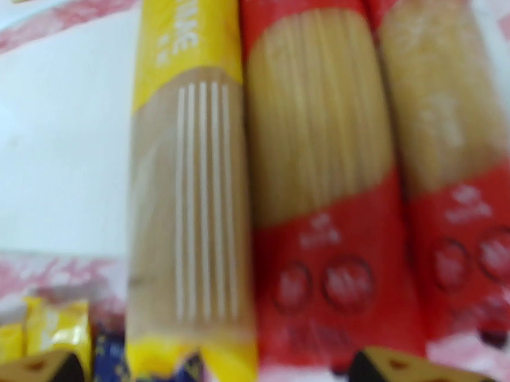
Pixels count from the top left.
Prompt: To crop this photo so the yellow spaghetti pack at [189, 279] stays in but the red pack at [335, 292] is cut off, which side should I trim from, right or left?
Response: Right.

Prompt: If this image were spun half a turn, would the gripper appear right of the red pack at [335, 292]?
Response: Yes.

